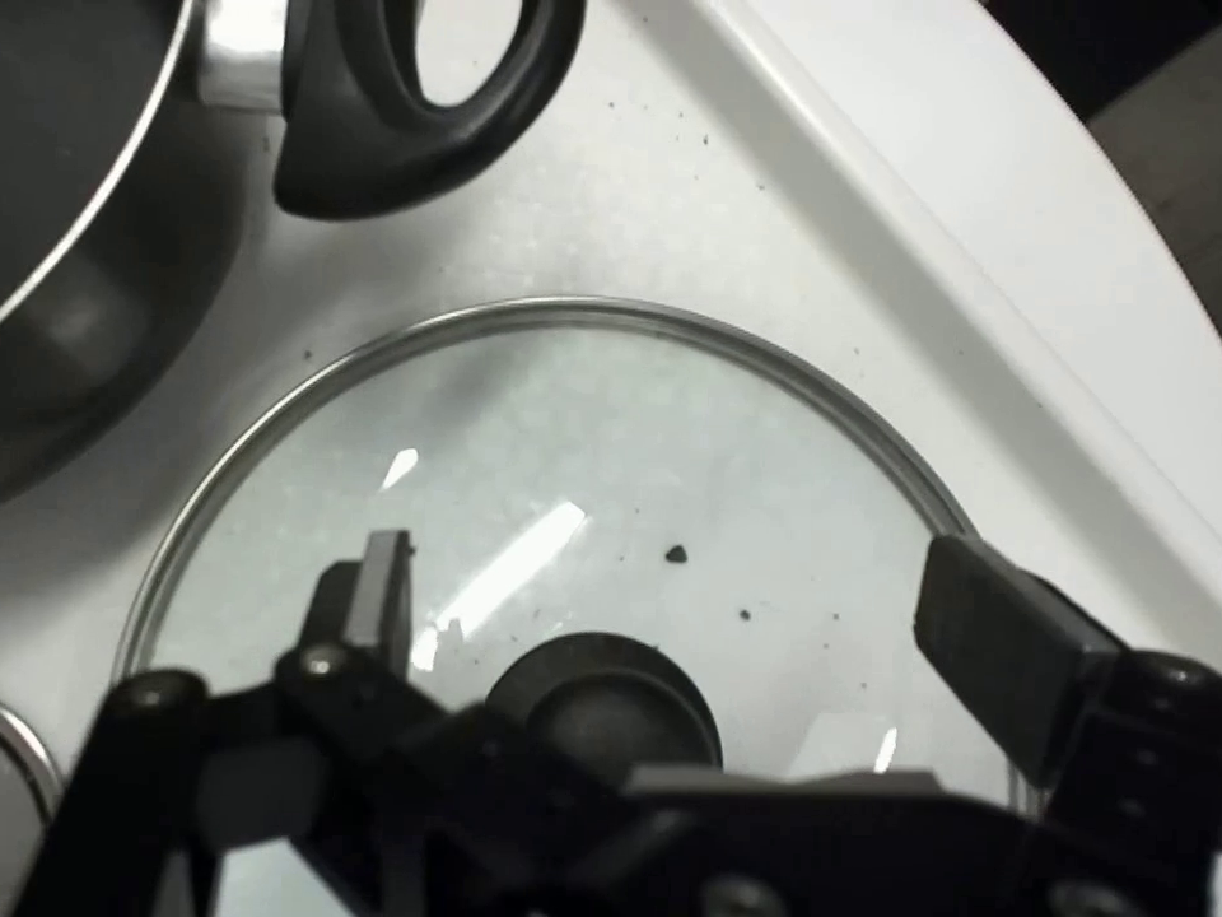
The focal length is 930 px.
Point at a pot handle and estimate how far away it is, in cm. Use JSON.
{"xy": [379, 148], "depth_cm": 17.3}
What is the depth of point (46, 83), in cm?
28.9
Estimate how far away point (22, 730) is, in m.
0.26
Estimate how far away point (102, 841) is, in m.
0.09
